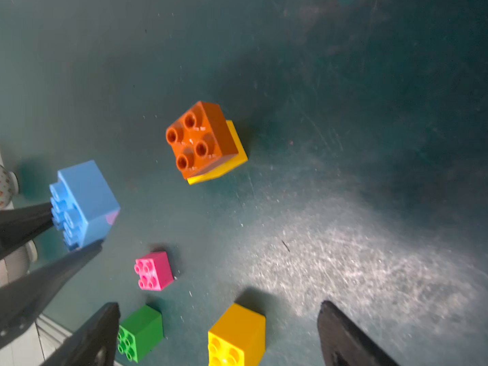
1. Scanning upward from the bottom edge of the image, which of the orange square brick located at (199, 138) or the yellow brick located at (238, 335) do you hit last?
the orange square brick
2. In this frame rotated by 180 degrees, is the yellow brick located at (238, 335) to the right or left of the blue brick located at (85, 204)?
left
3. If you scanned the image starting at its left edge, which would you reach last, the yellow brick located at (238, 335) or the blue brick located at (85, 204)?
the yellow brick
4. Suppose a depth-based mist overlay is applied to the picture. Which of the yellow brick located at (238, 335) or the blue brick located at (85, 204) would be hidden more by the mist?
the yellow brick
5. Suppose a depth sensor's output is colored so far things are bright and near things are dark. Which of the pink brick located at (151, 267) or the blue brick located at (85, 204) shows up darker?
the blue brick
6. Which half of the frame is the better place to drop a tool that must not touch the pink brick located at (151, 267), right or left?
right
